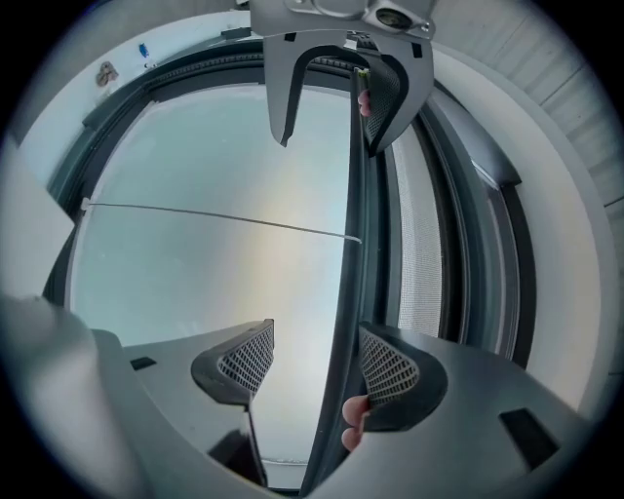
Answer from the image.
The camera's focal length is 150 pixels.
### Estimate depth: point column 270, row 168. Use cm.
19.4 centimeters

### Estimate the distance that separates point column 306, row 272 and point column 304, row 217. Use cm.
7.0 centimeters

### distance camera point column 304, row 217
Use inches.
7.3 inches

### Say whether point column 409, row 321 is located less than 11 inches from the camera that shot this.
Yes

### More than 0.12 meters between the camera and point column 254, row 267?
Yes

